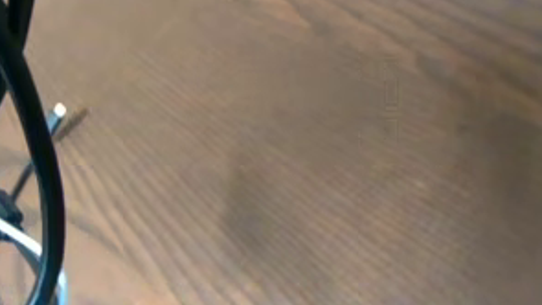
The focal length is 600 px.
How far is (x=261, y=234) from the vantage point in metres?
0.314

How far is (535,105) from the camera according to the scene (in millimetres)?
285

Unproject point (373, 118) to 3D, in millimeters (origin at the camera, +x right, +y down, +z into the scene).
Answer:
(54, -18, 322)

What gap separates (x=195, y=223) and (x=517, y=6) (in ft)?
0.687

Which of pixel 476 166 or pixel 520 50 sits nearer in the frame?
pixel 476 166

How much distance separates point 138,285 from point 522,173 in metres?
0.206

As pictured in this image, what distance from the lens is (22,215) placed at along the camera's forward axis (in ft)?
1.352

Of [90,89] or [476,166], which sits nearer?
[476,166]

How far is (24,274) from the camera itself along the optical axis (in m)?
0.378

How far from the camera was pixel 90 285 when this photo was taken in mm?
348

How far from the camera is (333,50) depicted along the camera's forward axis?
1.188 feet

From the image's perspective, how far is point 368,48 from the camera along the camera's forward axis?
351 mm

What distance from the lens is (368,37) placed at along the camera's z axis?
35.5 cm

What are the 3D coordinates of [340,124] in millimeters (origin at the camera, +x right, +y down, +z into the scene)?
(38, -16, 330)

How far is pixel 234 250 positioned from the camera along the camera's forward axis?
0.317 m

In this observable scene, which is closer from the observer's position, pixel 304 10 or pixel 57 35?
pixel 304 10

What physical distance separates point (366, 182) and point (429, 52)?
8.4 centimetres

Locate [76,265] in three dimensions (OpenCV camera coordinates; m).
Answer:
(-0.121, 0.070, 0.363)

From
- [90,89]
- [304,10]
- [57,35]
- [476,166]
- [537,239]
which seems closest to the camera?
[537,239]

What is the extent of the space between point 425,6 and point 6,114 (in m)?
0.351

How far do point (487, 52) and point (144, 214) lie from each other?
8.43 inches

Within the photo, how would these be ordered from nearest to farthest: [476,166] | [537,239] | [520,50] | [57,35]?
[537,239] < [476,166] < [520,50] < [57,35]

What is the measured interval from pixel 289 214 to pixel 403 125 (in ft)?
0.244
